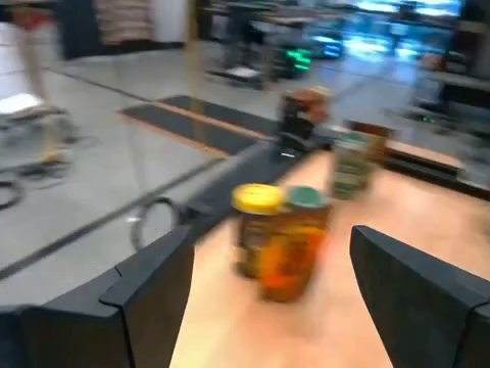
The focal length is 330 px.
Query: Is the gripper going to be short of the yellow-lidded jar at (258, 198) even after moving 4.1 in in the direction it points? Yes or no?
Result: yes
Query: Is the gripper pointing at the yellow-lidded jar at (258, 198) tightly enough, meaning within 1.5 in? Yes or no?
Result: no
